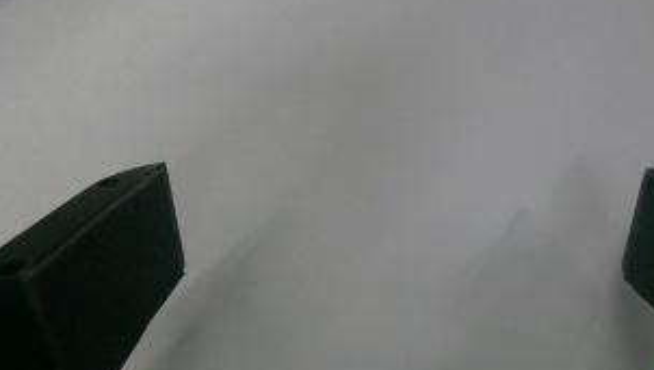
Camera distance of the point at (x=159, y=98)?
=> Approximately 0.139 meters.
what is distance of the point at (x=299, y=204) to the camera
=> Approximately 0.119 meters.
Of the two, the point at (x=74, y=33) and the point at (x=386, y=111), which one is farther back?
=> The point at (x=74, y=33).
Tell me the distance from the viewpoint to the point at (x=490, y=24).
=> Approximately 0.136 meters.
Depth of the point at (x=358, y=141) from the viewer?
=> Approximately 0.125 meters.
